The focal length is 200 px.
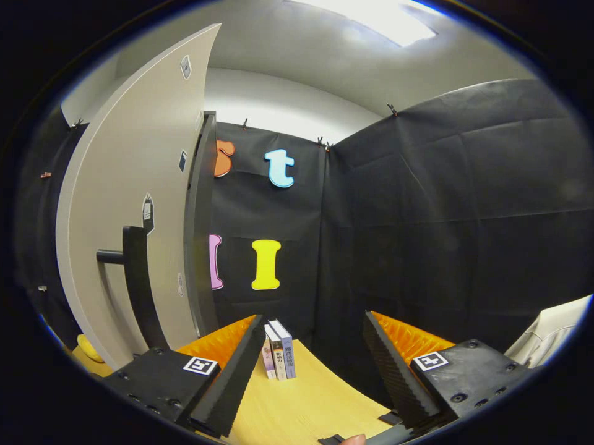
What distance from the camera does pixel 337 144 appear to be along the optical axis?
103.6 cm

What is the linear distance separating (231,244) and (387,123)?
890 millimetres

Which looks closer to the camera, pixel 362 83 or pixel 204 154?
pixel 204 154

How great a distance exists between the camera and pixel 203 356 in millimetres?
75

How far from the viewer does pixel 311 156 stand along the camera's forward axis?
1098 millimetres

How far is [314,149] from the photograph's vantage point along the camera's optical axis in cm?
112.4

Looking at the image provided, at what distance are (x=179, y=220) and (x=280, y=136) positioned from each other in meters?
0.941

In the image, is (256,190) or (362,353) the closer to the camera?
(362,353)

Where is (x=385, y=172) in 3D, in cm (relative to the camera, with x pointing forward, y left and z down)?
(68.3, -33.9, -22.1)

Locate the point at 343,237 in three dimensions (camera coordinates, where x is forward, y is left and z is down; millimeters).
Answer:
(855, -208, 76)

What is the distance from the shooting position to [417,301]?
1.540ft

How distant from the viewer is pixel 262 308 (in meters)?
0.809

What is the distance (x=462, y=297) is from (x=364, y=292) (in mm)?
384

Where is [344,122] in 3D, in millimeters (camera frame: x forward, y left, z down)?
(1356, -363, -910)

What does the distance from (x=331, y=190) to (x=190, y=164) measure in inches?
31.57

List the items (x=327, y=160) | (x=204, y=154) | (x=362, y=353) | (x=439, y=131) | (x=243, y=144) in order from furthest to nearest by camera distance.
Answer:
(x=327, y=160)
(x=243, y=144)
(x=362, y=353)
(x=439, y=131)
(x=204, y=154)

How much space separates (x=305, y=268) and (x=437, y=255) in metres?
0.628

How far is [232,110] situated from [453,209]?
119.5 centimetres

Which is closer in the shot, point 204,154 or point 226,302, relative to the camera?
point 204,154

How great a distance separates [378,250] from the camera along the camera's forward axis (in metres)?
0.663

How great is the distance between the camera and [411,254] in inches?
21.05

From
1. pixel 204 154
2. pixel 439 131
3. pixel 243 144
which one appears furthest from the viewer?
pixel 243 144

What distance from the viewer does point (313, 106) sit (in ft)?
4.071
